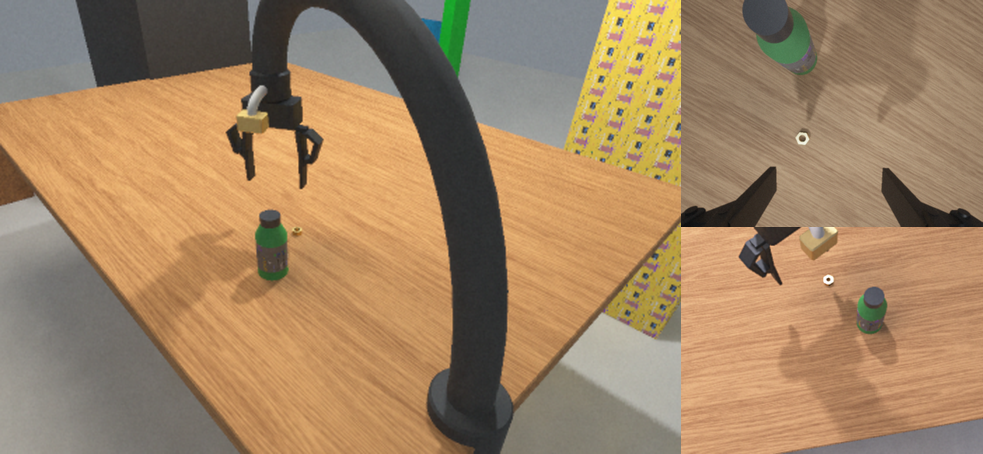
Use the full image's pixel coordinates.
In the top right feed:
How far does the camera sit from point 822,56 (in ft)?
0.62

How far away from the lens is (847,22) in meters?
0.19

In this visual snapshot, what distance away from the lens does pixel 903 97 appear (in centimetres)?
19.4

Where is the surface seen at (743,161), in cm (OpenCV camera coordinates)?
(-12.8, 6.9, 20.4)

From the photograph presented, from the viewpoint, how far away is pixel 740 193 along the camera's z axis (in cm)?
20.8

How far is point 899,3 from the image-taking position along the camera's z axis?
0.18m

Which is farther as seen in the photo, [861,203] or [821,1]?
[861,203]

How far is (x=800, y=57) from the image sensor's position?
131 mm

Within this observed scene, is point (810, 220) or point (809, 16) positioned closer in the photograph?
point (809, 16)

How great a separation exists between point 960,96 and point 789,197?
0.28 m

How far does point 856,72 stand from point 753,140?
0.574 ft

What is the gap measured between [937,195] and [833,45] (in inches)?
10.32

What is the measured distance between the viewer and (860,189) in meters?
0.21

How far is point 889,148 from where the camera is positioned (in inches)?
7.89

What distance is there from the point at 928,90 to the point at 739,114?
10.51 inches

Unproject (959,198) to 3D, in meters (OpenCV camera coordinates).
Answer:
(0.188, 0.126, 0.206)
